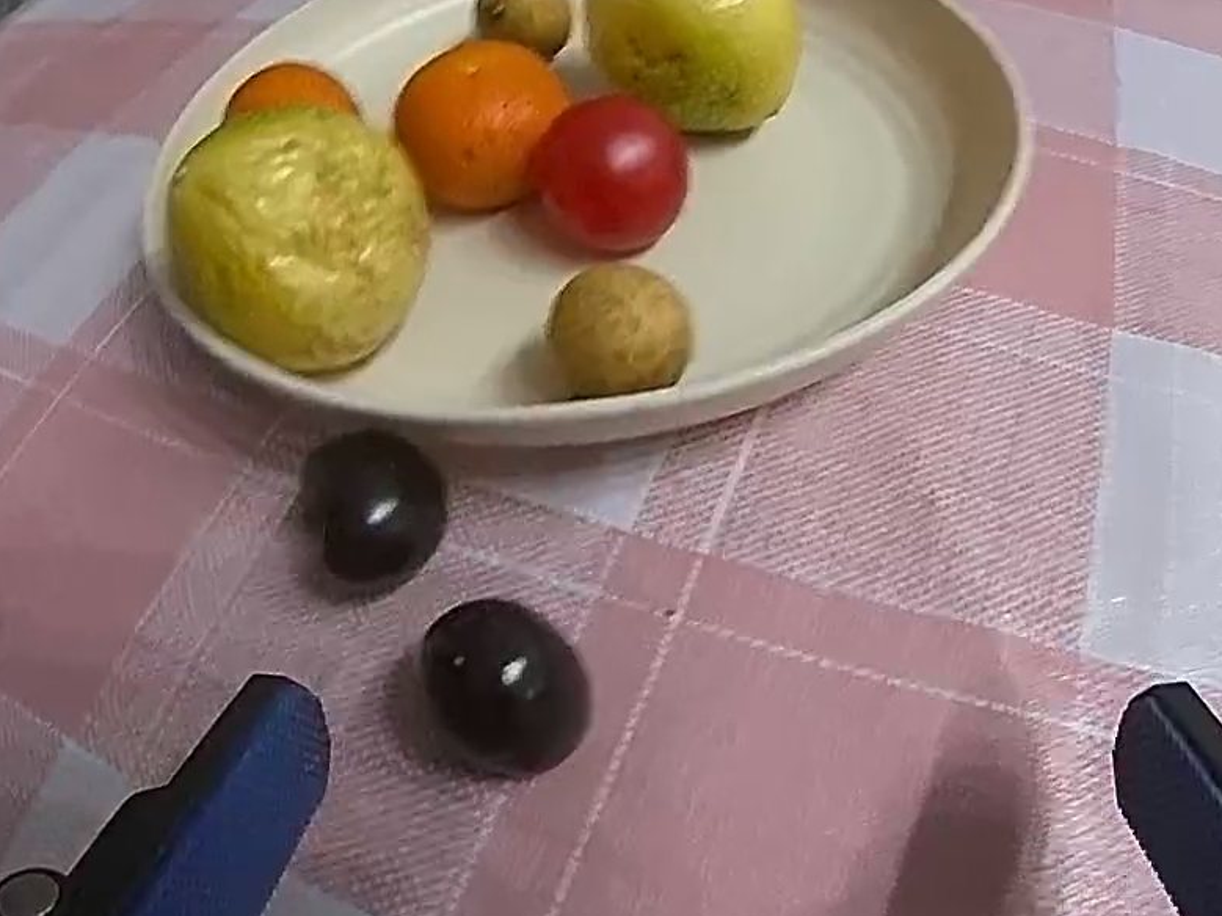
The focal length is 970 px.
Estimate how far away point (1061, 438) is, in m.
0.167
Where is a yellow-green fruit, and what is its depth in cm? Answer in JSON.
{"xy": [295, 210], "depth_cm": 14.0}
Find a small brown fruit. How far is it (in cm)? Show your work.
Pixel: (617, 331)
Edge pixels: (547, 338), (691, 320)
Span in the image = √((691 − 547)² + (338 − 320)²) = 145 px
True span ≈ 2.4 cm
Distance = focal length × true span ÷ span in the image = 970 × 2.4 ÷ 145 = 16.1 cm
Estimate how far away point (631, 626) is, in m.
0.146
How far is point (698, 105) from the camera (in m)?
0.202
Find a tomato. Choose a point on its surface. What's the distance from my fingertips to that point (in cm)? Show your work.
Where the fingertips would meet: pixel (724, 694), depth ≈ 12.9 cm
Tomato: pixel (609, 168), depth ≈ 17.8 cm
Forward = object depth − fingertip depth = 17.8 − 12.9 = 4.9 cm
Right of the fingertips ≈ -2.1 cm
Down from the fingertips ≈ -8.6 cm
Distance = √(forward² + right² + down²) = √(4.9² + (-2.1)² + (-8.6)²) = 10.1 cm
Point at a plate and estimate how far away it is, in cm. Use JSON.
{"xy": [827, 225], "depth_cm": 19.9}
